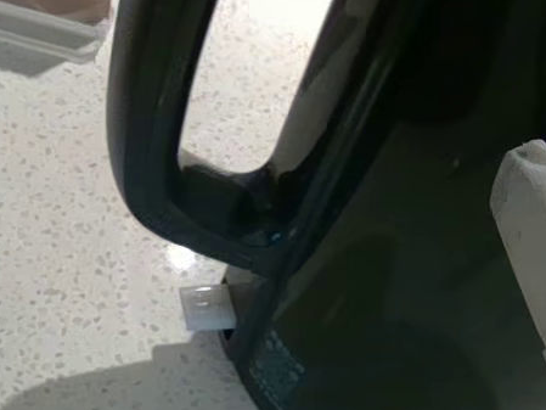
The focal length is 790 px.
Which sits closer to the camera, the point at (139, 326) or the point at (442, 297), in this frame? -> The point at (442, 297) is nearer.
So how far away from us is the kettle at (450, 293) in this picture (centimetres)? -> It's 20.9 centimetres away.
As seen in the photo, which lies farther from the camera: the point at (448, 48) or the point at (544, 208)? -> The point at (448, 48) lies farther out.
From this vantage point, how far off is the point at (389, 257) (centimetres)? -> Roughly 21.0 centimetres.
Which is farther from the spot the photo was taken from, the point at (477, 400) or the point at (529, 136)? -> The point at (477, 400) is farther.
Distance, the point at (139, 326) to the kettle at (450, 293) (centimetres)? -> ~13.6 centimetres
